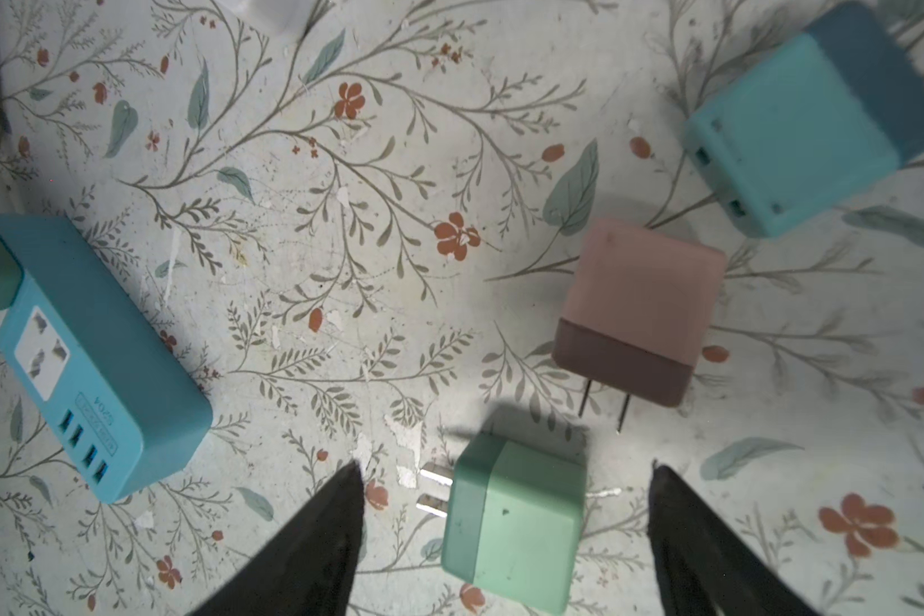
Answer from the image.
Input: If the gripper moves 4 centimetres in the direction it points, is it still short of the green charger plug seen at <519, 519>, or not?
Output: No.
